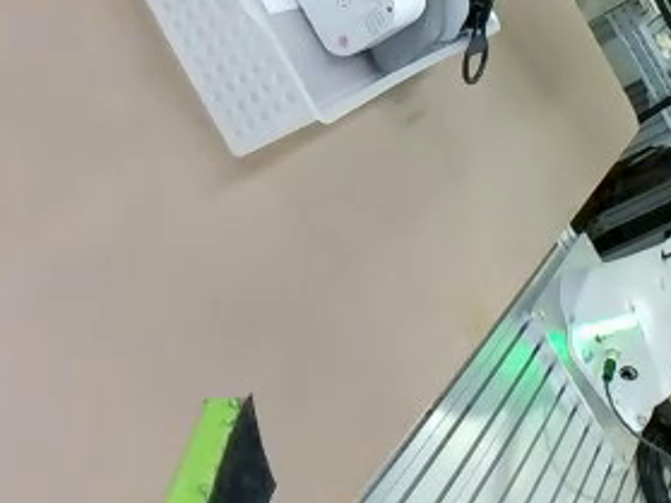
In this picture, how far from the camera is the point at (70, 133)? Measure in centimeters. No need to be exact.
43 centimeters.

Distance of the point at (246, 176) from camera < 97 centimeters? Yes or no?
Yes.

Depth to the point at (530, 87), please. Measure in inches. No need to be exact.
34 inches.

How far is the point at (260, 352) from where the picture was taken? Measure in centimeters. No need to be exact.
47 centimeters.

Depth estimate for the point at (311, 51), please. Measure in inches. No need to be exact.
24 inches.

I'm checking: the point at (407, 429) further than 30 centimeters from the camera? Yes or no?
Yes.

